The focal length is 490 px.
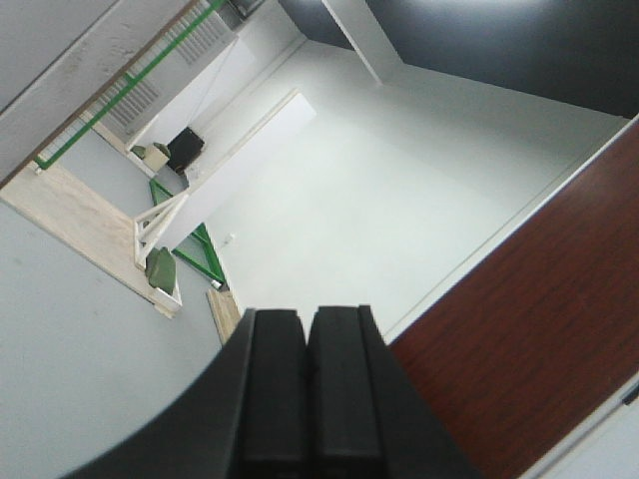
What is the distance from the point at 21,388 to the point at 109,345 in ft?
1.89

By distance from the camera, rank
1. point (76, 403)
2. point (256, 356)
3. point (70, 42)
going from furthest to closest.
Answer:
point (76, 403), point (70, 42), point (256, 356)

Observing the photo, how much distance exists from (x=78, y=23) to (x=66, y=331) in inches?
69.88

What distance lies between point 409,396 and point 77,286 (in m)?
2.46

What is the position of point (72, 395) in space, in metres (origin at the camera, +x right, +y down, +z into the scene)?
(-0.811, 0.615, 1.725)

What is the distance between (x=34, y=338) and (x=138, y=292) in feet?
3.23

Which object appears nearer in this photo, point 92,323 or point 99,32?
point 99,32

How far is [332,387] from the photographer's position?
86mm

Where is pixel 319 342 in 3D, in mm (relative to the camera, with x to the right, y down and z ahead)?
(2, 25, 98)

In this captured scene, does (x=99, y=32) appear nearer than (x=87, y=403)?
Yes

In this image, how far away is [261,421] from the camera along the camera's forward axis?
0.265ft

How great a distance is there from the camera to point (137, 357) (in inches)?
88.31

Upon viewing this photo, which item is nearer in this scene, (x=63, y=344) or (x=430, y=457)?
(x=430, y=457)

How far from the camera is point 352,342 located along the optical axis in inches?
3.86

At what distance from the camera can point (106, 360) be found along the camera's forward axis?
80.10 inches

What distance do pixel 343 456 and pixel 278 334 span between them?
0.112ft

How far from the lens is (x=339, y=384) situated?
0.284 ft

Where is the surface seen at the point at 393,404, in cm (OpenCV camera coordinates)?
(1.4, 3.1, 8.1)

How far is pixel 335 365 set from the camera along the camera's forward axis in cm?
9.1

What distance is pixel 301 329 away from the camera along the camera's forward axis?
0.368 ft

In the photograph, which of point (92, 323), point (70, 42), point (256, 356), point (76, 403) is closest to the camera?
point (256, 356)

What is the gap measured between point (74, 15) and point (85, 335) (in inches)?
72.39

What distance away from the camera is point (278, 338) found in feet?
0.33
